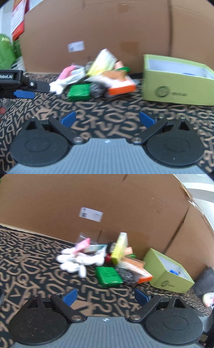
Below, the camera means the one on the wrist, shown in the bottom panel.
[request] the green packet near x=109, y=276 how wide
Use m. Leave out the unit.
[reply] 0.064
